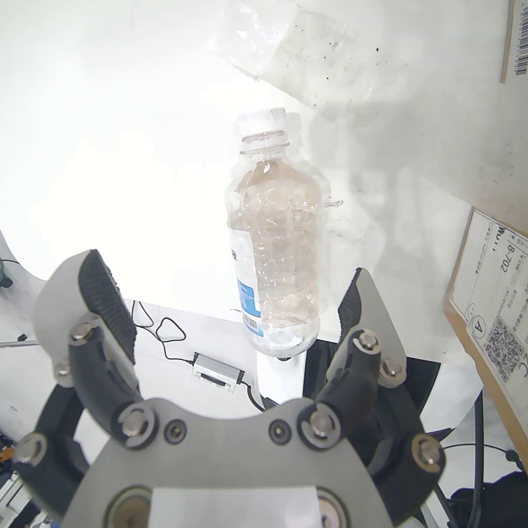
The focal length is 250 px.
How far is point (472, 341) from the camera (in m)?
0.17
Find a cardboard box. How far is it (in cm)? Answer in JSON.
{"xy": [493, 318], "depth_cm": 14.8}
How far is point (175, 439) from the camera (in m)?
0.06
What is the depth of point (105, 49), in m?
0.18
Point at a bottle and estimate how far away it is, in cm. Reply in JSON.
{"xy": [273, 201], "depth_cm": 15.3}
